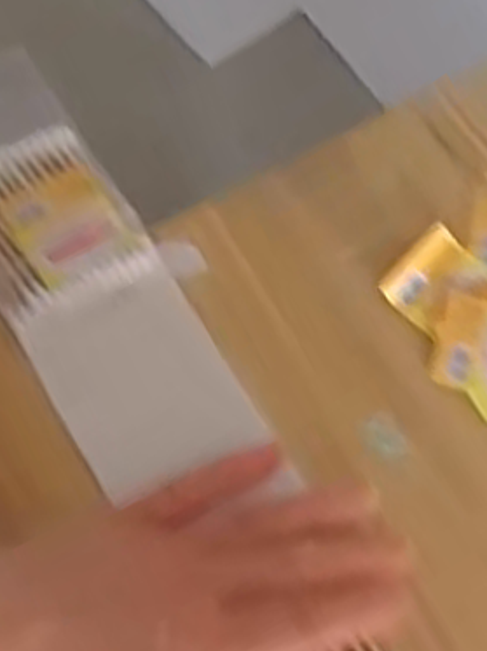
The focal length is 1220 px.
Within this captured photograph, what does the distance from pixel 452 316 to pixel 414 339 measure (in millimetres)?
18

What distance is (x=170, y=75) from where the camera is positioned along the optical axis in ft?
3.752

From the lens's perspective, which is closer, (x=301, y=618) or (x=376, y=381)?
(x=301, y=618)

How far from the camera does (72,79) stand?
1163mm

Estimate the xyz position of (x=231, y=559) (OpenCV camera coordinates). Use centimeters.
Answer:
(-0.4, 7.6, 40.1)

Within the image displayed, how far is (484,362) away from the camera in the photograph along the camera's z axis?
471 millimetres

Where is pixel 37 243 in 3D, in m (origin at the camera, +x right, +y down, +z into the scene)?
(-0.079, -0.032, 0.467)

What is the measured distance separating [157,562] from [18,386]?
11.0 cm

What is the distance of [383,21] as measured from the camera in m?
1.197

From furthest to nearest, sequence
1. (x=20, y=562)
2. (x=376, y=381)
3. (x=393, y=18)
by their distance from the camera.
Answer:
1. (x=393, y=18)
2. (x=376, y=381)
3. (x=20, y=562)

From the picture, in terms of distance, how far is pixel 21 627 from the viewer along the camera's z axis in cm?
36.6

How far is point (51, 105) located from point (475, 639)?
0.264 metres

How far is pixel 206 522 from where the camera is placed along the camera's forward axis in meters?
0.418

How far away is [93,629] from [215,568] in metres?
0.046

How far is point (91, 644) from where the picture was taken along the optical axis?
0.370 meters

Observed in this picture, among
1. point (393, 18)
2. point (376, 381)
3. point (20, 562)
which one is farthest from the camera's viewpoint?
point (393, 18)

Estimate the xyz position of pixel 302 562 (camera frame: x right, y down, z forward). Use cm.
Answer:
(2.0, 7.8, 40.8)

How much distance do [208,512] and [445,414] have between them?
0.338 feet

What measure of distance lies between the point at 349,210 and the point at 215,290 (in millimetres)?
62

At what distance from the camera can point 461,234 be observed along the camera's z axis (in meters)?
0.487

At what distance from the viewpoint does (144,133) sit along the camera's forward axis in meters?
1.150

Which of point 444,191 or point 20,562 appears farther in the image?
point 444,191

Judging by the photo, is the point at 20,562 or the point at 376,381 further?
the point at 376,381
